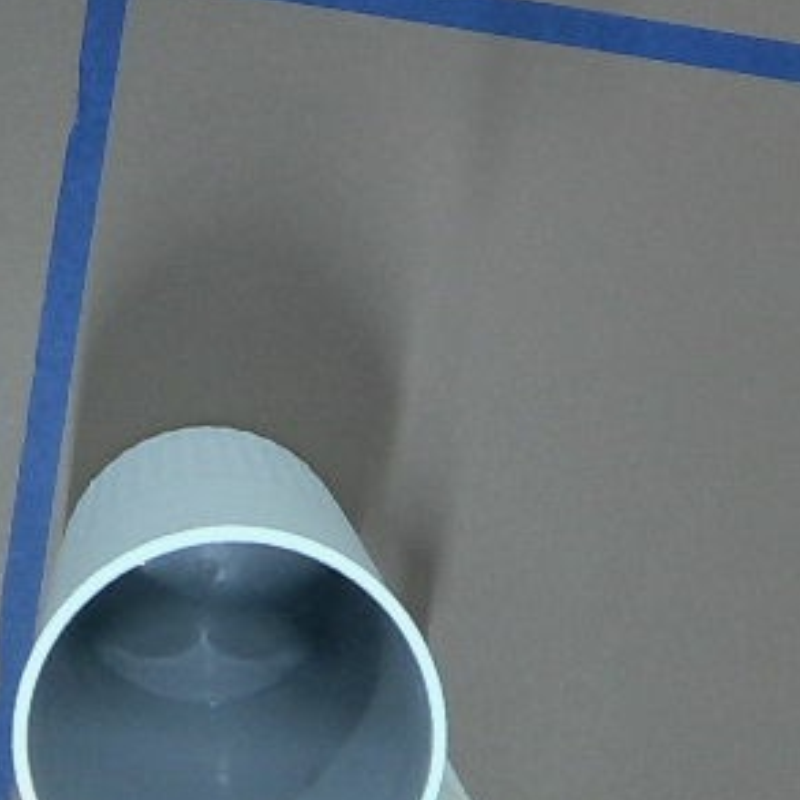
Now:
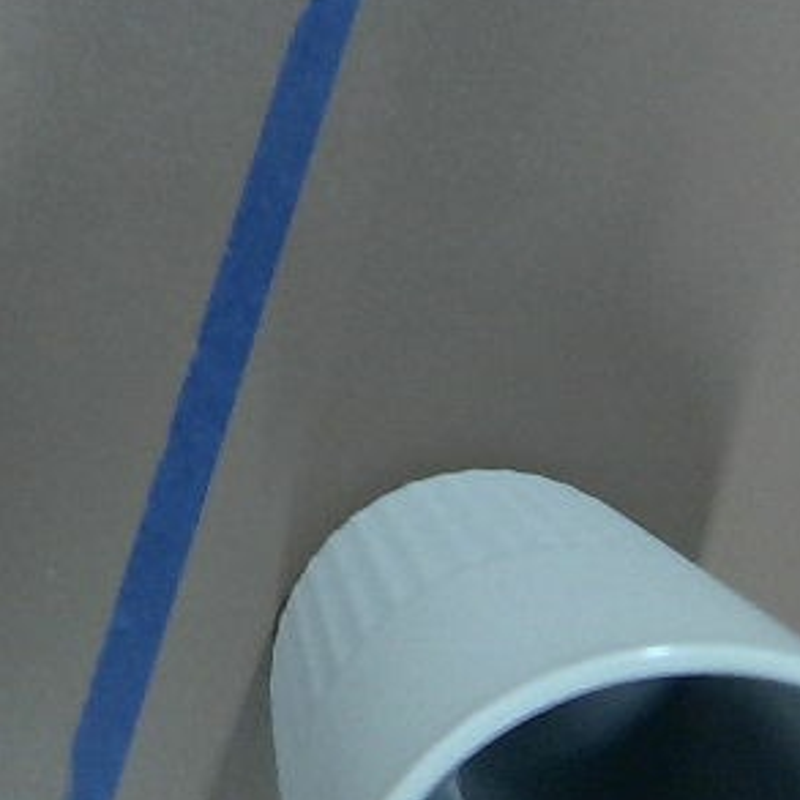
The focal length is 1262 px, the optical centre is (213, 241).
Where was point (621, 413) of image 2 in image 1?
[342, 368]
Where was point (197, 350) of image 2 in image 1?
[36, 369]
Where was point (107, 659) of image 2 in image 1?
[10, 579]
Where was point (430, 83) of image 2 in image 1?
[169, 162]
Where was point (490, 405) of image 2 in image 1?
[247, 376]
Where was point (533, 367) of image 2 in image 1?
[274, 346]
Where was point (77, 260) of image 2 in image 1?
out of view
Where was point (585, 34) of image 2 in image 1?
[277, 108]
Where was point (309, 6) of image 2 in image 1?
[76, 123]
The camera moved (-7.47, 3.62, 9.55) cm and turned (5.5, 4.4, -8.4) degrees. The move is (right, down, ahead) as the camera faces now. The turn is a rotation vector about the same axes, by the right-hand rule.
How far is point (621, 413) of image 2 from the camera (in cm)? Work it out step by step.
In image 1: (342, 368)
Lens distortion: small
Without the rotation = (342, 368) rotated by (-5.5, -4.4, 8.4) degrees = (217, 501)
Disparity in x = 217 - 621 = -404 px
Pixels from centre = 217 - 213 = 4 px
Depth = (focal length * move right - pixels from centre * move ahead) / disparity = (1262 * (-7.47) - 4 * 9.55) / (-404) = (-9427.14 - 38.2) / (-404) = -9465.34 / (-404) = 23.4 cm
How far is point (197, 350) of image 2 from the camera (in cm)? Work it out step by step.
In image 1: (36, 369)
Lens distortion: small
Without the rotation = (36, 369) rotated by (-5.5, -4.4, 8.4) degrees = (-93, 460)
Disparity in x = -93 - 197 = -290 px
Pixels from centre = -93 - 213 = -306 px
Depth = (focal length * move right - pixels from centre * move ahead) / disparity = (1262 * (-7.47) - (-306) * 9.55) / (-290) = (-9427.14 - (-2922.3)) / (-290) = -6504.84 / (-290) = 22.4 cm
